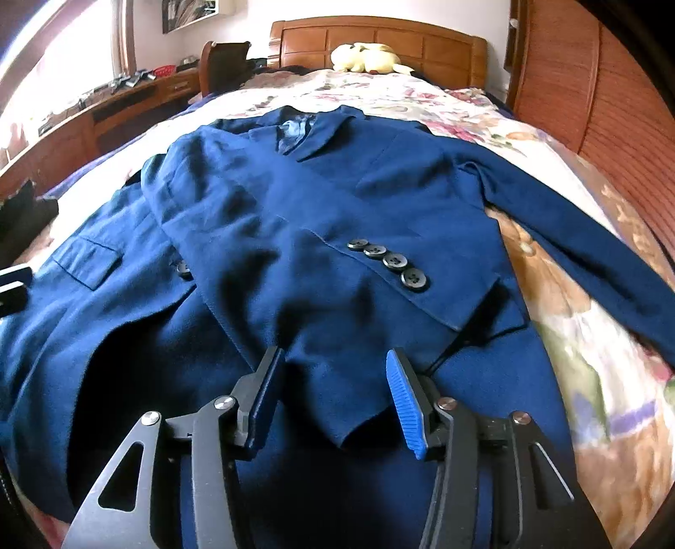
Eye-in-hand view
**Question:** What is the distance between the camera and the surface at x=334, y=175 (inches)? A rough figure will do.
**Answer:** 10 in.

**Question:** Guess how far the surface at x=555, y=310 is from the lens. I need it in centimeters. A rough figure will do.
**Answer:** 15 cm.

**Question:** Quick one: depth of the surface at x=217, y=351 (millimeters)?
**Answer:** 127 mm.

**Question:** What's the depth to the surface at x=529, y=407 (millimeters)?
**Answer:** 96 mm.

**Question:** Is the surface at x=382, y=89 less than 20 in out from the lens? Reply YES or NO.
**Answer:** NO.

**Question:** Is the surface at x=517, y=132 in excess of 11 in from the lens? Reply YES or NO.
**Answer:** YES.

